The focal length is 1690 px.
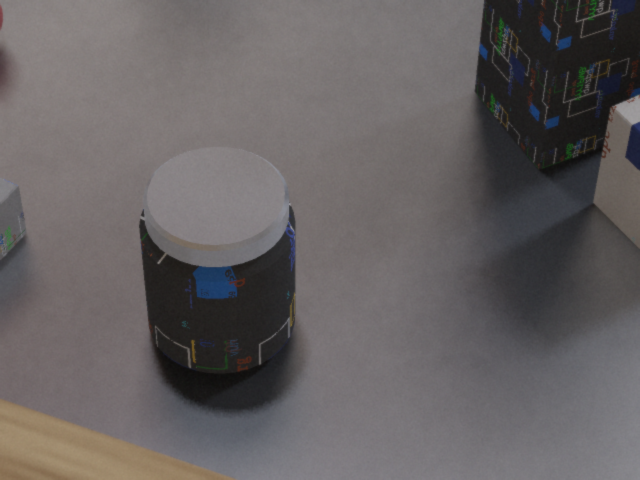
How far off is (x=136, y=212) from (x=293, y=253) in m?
0.137

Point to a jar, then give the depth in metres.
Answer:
(218,259), 0.783 metres

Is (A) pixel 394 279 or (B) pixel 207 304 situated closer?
(B) pixel 207 304

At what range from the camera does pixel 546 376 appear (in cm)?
84.9

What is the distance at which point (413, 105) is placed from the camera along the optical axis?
985 mm

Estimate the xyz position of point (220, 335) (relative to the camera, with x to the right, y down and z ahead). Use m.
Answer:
(-0.048, 0.046, 0.818)

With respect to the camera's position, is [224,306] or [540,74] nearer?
[224,306]

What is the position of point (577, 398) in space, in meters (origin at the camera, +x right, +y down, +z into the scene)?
(0.128, 0.079, 0.839)

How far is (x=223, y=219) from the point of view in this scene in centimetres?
79.0

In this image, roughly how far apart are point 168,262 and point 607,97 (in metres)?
0.282

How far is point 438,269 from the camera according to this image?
35.32 inches

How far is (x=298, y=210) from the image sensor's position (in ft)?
3.037

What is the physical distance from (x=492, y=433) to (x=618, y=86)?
222mm

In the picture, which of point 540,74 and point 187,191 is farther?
point 540,74

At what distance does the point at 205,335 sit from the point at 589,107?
0.261 meters

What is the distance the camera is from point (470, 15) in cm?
104.1

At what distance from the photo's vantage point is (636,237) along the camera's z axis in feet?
2.973

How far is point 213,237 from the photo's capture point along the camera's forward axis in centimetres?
78.2
